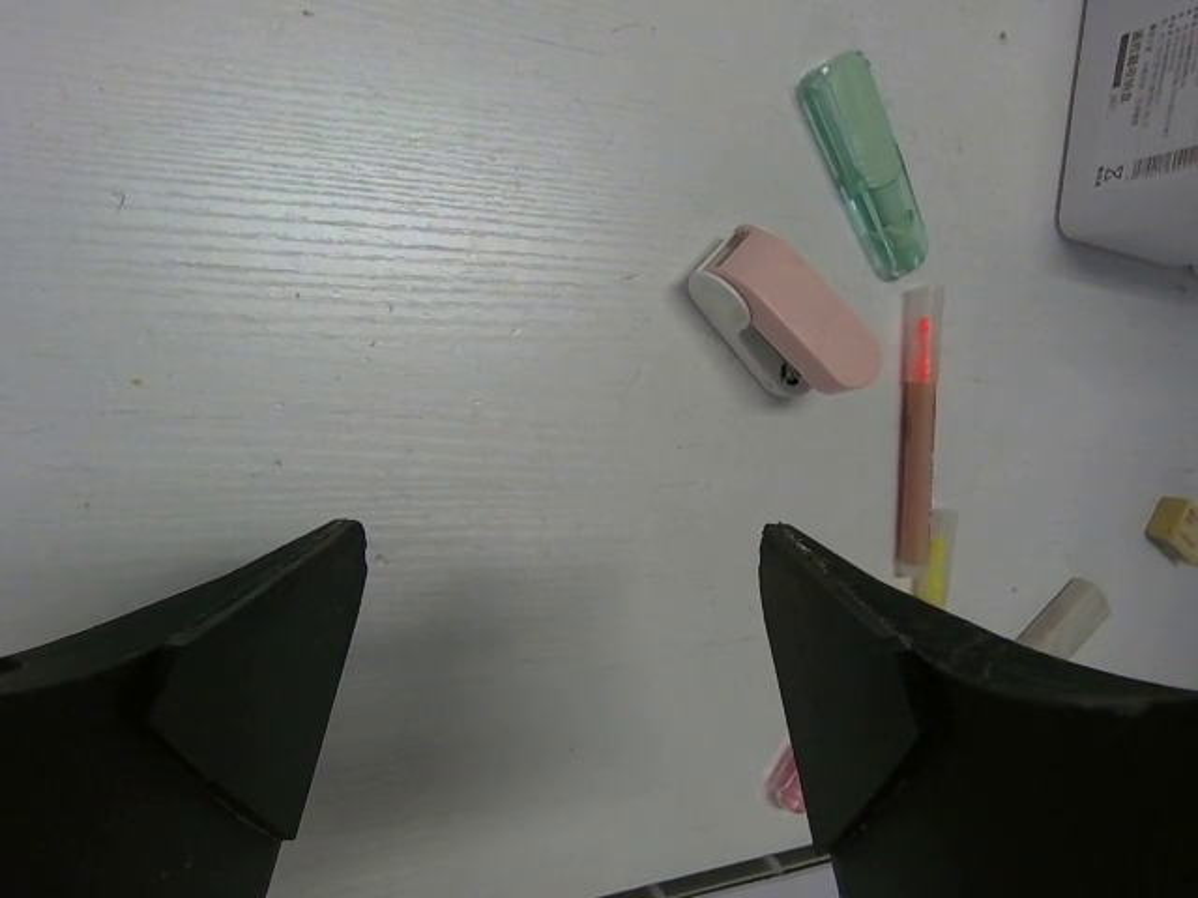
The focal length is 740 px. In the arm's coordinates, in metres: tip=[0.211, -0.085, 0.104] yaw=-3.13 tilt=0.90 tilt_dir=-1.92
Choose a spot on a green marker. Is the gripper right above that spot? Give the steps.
Green marker: pixel (843, 103)
Spot straight below the gripper: (451, 490)
Gap right in the image ≈ 0.141 m
Gap up in the image ≈ 0.137 m
Image right, in the arm's axes = (cos(yaw), sin(yaw)) = (cos(-3.13), sin(-3.13)) = (-1.000, -0.012)
Image up, in the arm's axes = (-sin(yaw), cos(yaw)) = (0.012, -1.000)
Move = gap right × image right + gap up × image up = 0.141 × (-1.000, -0.012) + 0.137 × (0.012, -1.000) = (-0.139, -0.139) m
Target = tip + move = (0.211, -0.085) + (-0.139, -0.139) = (0.072, -0.224) m
Length of the move = √((-0.139)² + (-0.139)²) = 0.197 m
Lined up (within 0.02 m)? 0.197 ≥ 0.02, so no
